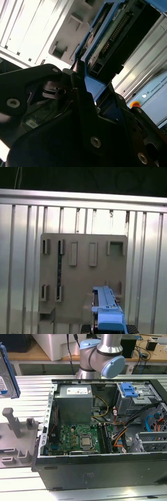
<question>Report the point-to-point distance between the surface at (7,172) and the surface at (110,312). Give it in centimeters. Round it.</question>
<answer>Just about 146 centimetres.</answer>
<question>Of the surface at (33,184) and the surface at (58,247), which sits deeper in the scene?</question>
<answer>Farther: the surface at (33,184)</answer>
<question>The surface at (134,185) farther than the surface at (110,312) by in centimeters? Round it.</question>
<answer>The surface at (134,185) is 112 centimetres farther back.</answer>
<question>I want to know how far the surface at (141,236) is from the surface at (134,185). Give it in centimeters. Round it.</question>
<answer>Roughly 93 centimetres in a straight line.</answer>
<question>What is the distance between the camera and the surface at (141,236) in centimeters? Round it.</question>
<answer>That's 45 centimetres.</answer>
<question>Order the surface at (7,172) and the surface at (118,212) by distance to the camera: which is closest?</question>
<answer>The surface at (118,212) is closest.</answer>
